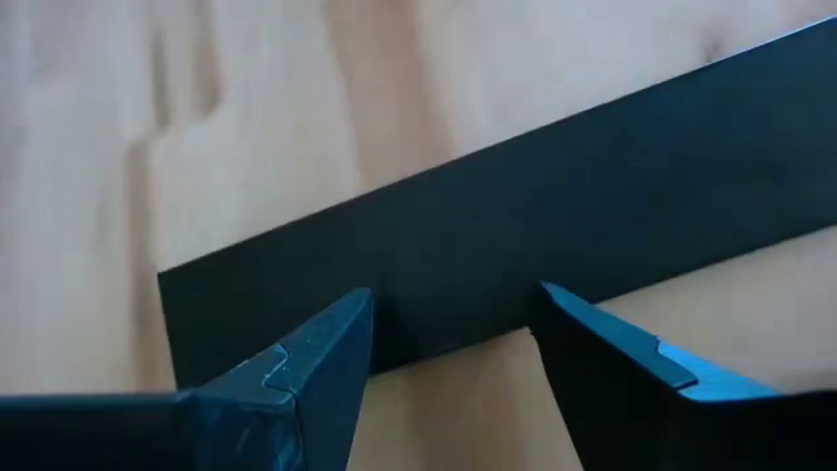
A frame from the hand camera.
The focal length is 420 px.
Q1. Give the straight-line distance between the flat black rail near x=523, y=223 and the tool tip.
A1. Roughly 1.1 inches

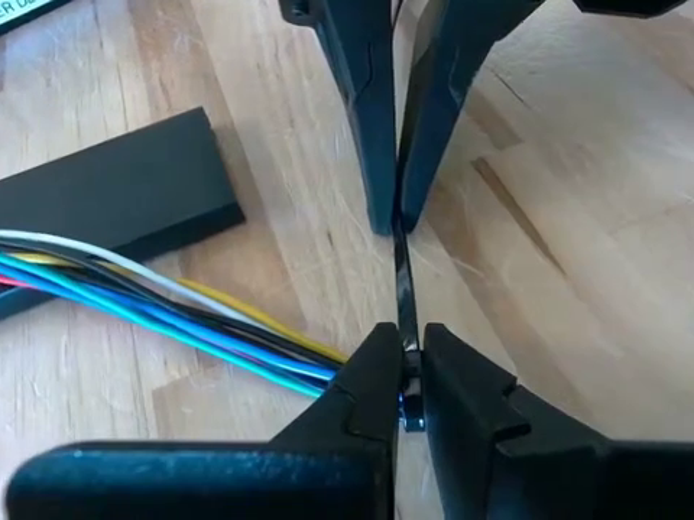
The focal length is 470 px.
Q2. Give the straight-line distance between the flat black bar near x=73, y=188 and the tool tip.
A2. Roughly 4.7 inches

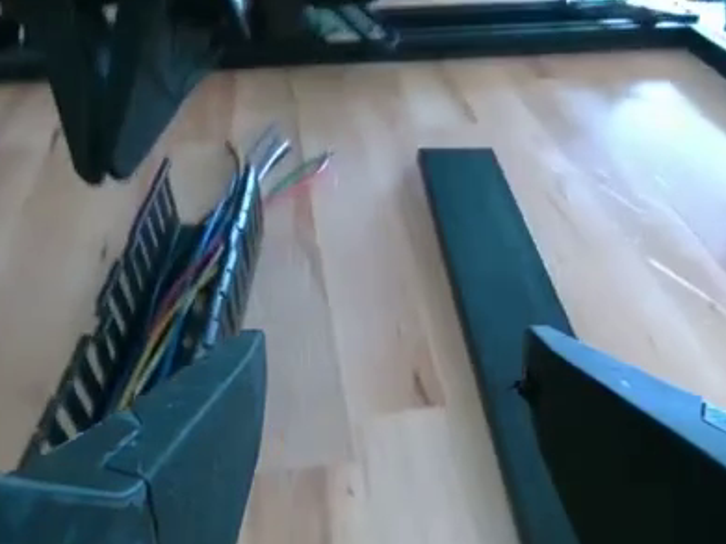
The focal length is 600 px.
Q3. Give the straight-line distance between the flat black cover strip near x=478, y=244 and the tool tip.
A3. Roughly 9.5 inches

